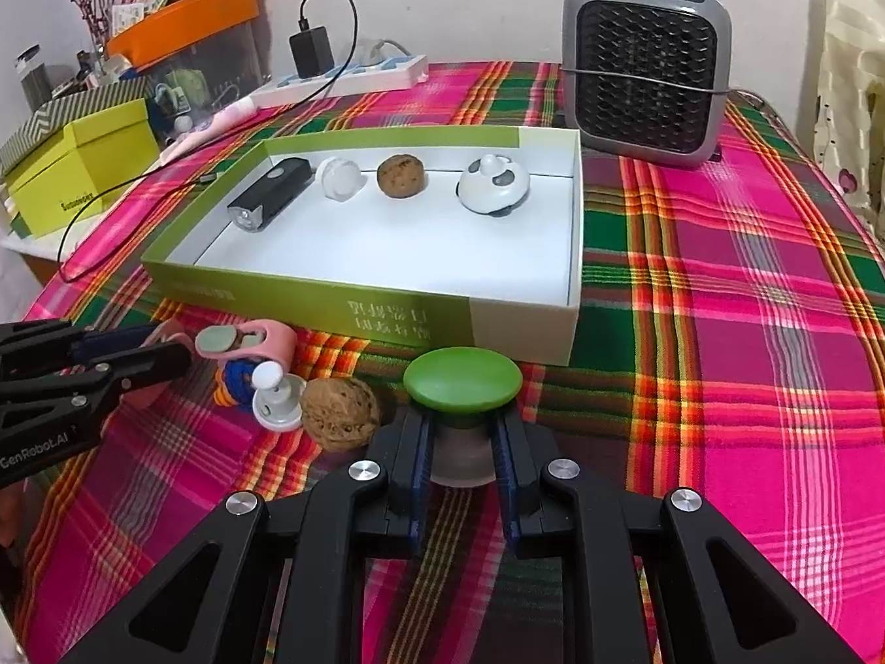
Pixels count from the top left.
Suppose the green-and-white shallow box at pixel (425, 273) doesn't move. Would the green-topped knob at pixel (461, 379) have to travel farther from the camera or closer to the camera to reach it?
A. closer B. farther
B
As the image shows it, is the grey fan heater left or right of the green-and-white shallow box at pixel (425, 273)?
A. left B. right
B
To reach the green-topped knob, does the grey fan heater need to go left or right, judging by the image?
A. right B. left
B
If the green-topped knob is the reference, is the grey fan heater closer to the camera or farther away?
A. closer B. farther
B
